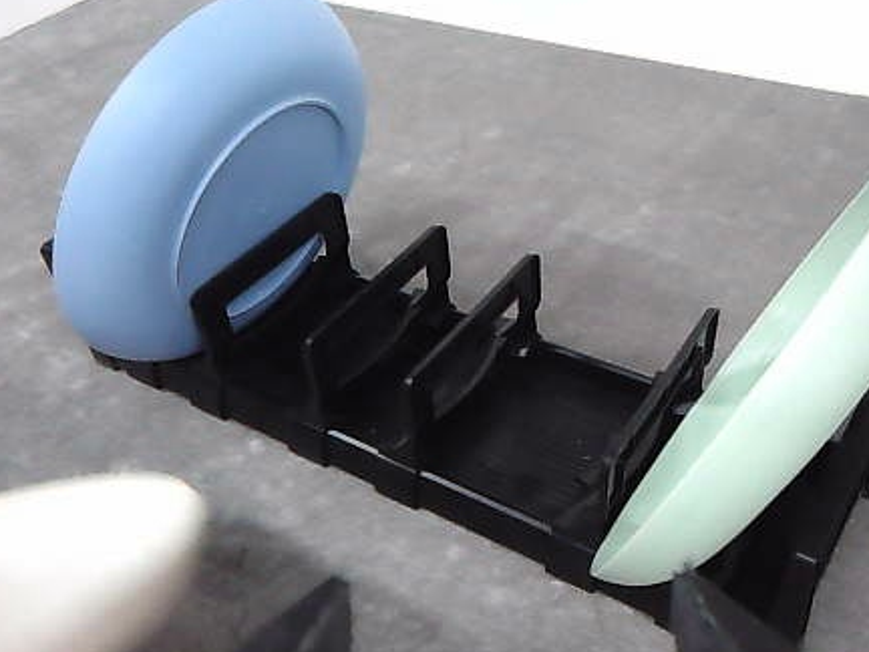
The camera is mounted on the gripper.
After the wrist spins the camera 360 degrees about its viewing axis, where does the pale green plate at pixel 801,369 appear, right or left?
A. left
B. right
B
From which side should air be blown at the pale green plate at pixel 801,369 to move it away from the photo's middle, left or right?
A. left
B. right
A
